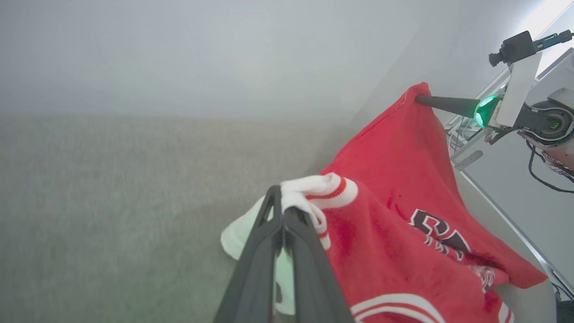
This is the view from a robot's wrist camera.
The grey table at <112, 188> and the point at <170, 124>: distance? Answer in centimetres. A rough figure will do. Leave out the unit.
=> 11
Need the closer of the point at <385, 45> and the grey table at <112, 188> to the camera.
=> grey table at <112, 188>
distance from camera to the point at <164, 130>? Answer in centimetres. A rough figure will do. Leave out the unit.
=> 26
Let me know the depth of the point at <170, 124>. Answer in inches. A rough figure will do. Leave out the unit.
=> 10
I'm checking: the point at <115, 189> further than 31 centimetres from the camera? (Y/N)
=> N
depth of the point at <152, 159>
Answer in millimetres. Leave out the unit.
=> 219
